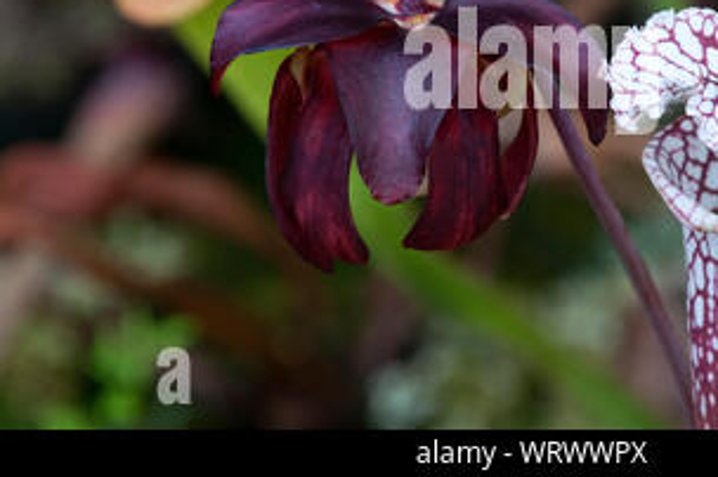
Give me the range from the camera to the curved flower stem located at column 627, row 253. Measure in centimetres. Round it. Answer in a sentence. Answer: Looking through the camera, the curved flower stem located at column 627, row 253 is about 33 centimetres away.
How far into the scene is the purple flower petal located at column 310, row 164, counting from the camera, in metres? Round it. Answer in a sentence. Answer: Measured from the camera, the purple flower petal located at column 310, row 164 is 0.31 metres away.
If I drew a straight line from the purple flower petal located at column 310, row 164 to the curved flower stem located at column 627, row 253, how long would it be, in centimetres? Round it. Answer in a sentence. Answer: The curved flower stem located at column 627, row 253 lies at a distance from the purple flower petal located at column 310, row 164 of about 6 centimetres.
